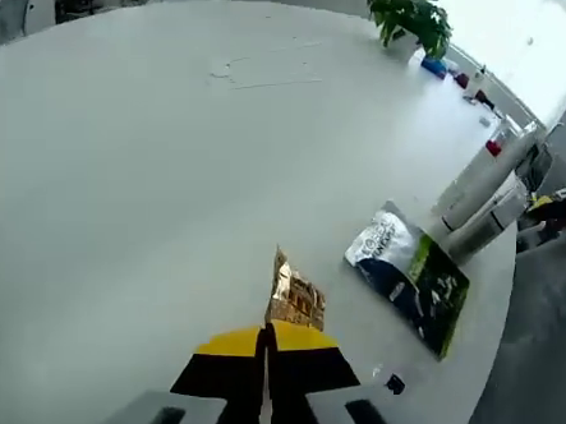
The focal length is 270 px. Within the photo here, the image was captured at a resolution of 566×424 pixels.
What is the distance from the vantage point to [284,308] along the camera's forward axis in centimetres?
14.0

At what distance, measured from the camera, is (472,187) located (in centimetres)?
27.6

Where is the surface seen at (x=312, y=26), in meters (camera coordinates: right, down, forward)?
(0.121, -0.655, 0.794)

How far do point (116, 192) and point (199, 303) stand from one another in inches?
5.12

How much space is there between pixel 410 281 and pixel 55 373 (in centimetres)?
32.5

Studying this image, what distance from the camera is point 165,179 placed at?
0.799ft

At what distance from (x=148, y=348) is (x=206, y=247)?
3.76 inches

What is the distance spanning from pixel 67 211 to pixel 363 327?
0.935 feet

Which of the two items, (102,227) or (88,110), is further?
(88,110)

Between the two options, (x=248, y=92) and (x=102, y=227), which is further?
(x=248, y=92)

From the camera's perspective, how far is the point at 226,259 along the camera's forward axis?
21.6 cm

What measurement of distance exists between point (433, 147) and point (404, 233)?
0.935 feet

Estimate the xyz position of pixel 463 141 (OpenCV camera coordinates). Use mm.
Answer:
(475, -175, 573)

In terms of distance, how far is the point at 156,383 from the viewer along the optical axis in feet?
0.466

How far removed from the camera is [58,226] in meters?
0.176

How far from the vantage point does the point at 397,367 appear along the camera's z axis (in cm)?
19.9

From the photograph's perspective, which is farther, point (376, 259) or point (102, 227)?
point (376, 259)

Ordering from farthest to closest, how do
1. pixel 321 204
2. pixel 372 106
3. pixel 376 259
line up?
pixel 372 106
pixel 321 204
pixel 376 259

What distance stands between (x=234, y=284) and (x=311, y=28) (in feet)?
2.888

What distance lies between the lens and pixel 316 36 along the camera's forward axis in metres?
0.704

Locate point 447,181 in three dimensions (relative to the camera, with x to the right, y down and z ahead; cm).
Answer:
(29.0, -4.8, 40.8)

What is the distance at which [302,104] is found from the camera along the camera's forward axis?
0.400m

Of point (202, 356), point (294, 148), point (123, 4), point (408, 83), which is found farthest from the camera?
point (123, 4)
